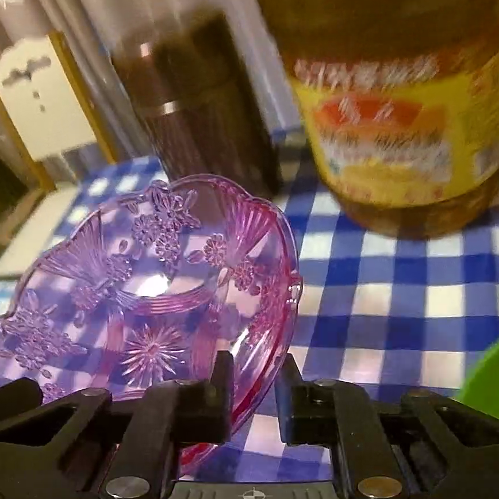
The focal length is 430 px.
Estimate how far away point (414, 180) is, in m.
0.279
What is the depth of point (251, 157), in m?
0.396
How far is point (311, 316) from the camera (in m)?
0.319
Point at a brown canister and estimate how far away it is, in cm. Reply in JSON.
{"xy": [182, 71], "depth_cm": 32.5}
